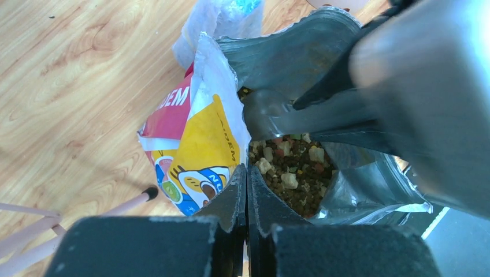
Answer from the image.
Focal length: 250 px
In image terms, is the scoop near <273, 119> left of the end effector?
no
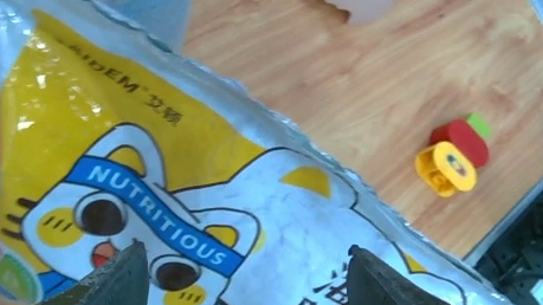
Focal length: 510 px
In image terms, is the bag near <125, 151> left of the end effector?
yes
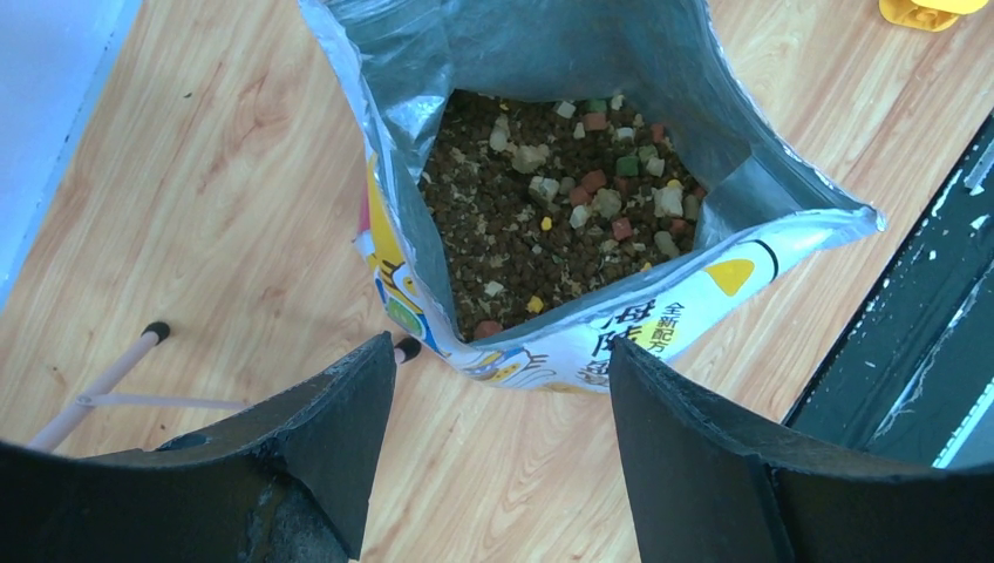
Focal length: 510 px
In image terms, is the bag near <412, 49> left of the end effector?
yes
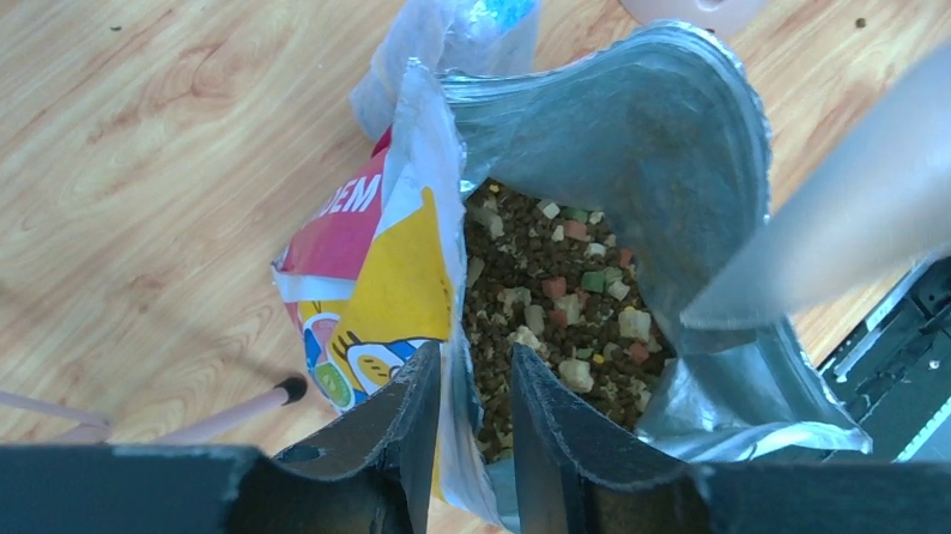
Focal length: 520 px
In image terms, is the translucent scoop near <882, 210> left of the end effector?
no
